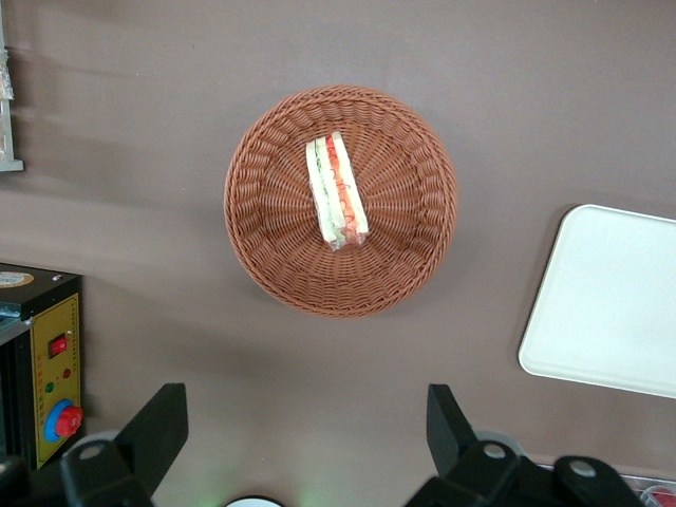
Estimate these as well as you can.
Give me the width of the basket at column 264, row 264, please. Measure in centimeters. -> 29.1 centimeters
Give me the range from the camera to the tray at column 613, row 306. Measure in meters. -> 0.600 meters
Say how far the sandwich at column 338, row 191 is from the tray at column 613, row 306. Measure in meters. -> 0.450 meters
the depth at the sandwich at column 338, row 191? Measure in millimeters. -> 468 millimeters
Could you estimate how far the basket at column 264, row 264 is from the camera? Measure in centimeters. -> 55.3 centimeters
